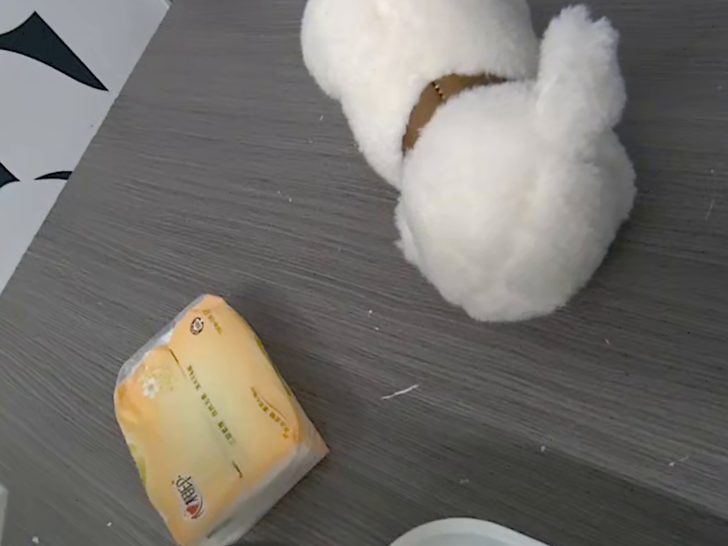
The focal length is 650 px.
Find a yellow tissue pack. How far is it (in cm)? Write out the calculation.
Pixel: (222, 438)
Edges: (137, 469), (281, 377)
Span in pixels = √((281 - 137)² + (469 - 377)²) = 171 px
True span ≈ 10.7 cm
Distance = focal length · true span / span in pixels = 650 · 10.7 / 171 = 40.7 cm
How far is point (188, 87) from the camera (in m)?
0.642
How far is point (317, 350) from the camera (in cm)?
42.7
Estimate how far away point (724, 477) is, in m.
0.289
